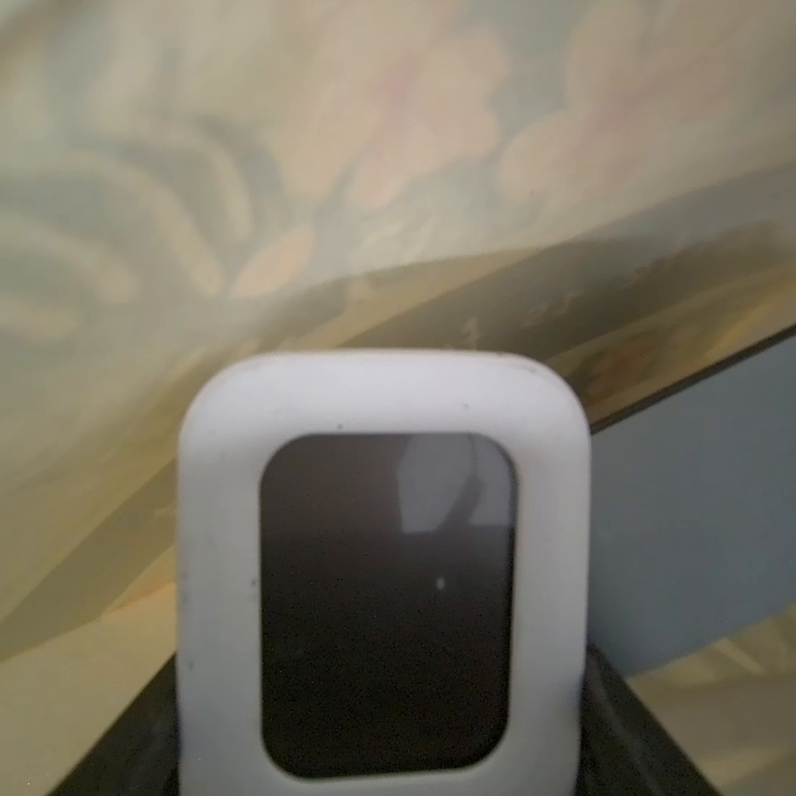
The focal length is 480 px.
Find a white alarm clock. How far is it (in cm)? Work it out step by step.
Location: (386, 478)
Opposite edges: (179, 584), (586, 584)
Apparent size = 586 − 179 = 407 px
Real size ≈ 6.1 cm
Depth = focal length × real size ÷ apparent size = 480 × 6.1 ÷ 407 = 7.2 cm
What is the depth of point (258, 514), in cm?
7.1
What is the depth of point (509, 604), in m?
0.07
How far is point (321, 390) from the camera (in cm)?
7.2
